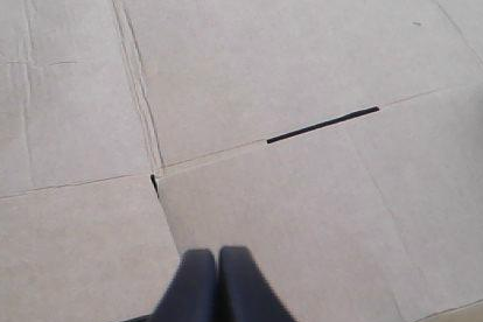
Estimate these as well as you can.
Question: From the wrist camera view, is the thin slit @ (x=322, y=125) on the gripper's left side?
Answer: no

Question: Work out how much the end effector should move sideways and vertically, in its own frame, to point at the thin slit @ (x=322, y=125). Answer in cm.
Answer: 5.8 cm to the right, 2.7 cm down

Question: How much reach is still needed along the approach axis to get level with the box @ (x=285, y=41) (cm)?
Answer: 22.6 cm

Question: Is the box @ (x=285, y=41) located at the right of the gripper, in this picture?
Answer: yes

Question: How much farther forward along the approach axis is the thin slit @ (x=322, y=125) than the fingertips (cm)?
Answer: 17.9 cm

